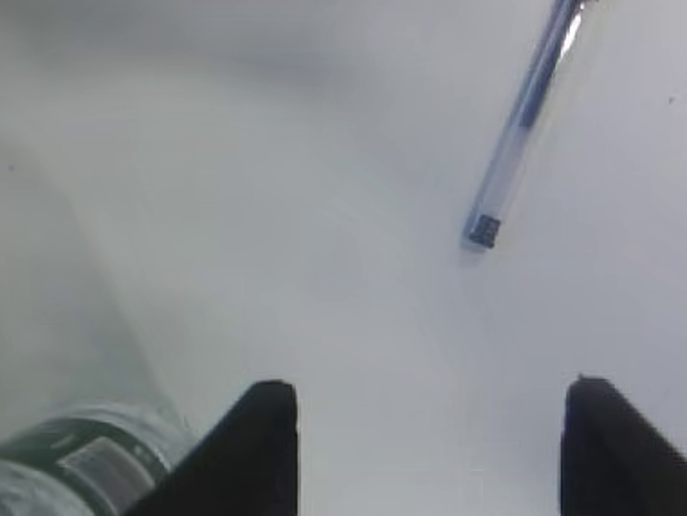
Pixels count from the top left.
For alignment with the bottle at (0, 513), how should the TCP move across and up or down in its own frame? left by 3.1 in, down by 1.5 in
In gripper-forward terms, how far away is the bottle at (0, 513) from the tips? 1.3 in
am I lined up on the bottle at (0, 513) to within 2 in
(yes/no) no
